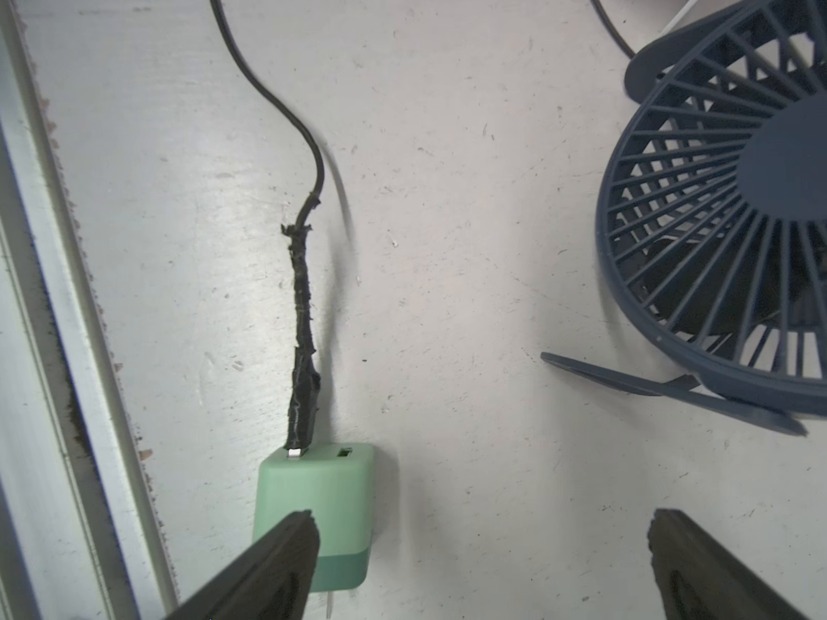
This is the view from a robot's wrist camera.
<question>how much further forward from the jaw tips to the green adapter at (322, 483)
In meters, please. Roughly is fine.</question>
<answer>About 0.03 meters</answer>
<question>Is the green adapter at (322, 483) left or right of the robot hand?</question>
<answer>Left</answer>
